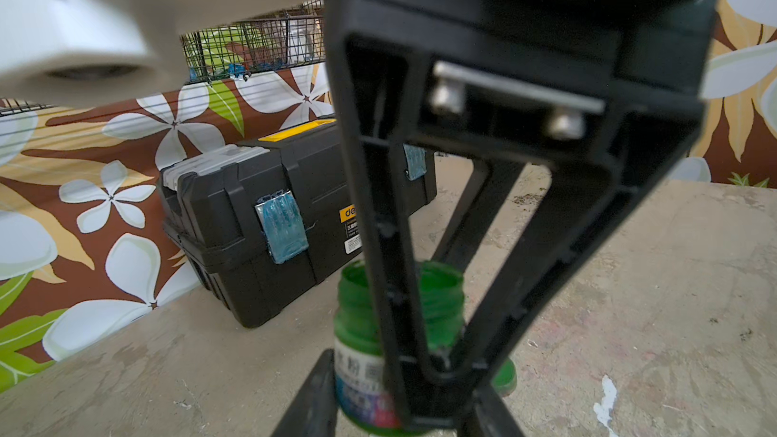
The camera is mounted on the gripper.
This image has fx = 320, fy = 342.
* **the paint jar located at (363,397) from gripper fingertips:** 0.026 m
